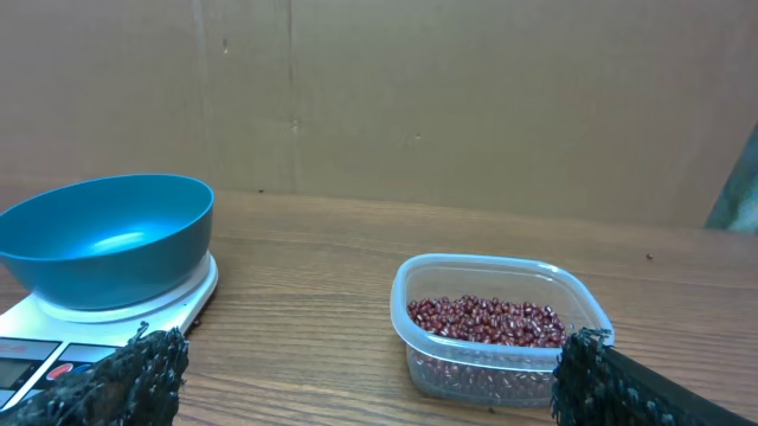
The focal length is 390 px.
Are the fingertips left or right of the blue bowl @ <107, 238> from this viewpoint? Right
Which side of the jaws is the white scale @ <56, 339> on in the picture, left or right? Left
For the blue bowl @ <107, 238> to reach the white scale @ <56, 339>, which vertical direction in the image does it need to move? Down
